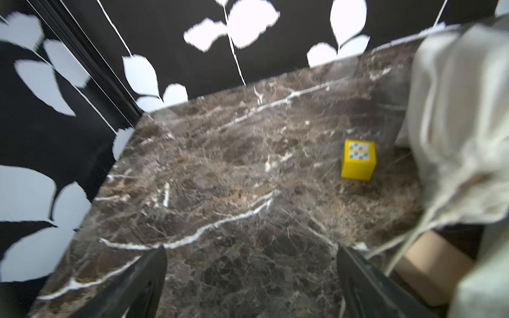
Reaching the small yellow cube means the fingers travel 11 centimeters to the right, 0 centimeters up and 10 centimeters forward.
